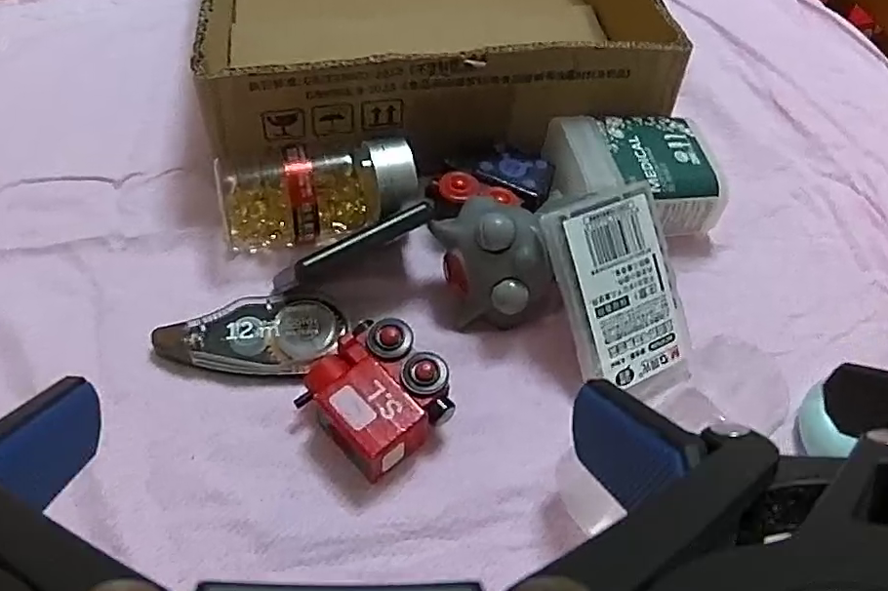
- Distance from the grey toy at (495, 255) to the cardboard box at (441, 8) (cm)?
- 22.8 cm
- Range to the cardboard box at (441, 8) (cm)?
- 46.7 cm
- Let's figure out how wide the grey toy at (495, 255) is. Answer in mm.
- 44 mm
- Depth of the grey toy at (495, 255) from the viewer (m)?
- 0.297 m
